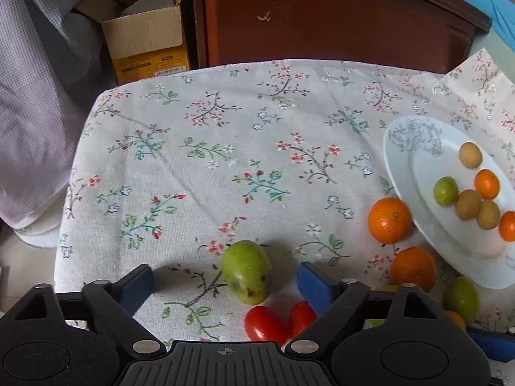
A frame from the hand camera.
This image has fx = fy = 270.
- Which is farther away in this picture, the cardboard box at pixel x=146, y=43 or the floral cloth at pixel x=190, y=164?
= cardboard box
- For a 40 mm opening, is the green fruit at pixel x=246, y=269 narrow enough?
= yes
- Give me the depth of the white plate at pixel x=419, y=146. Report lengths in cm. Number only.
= 21.7
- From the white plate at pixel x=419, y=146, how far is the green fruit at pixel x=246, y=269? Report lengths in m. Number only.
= 0.220
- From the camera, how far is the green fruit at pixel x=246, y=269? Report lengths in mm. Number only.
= 138
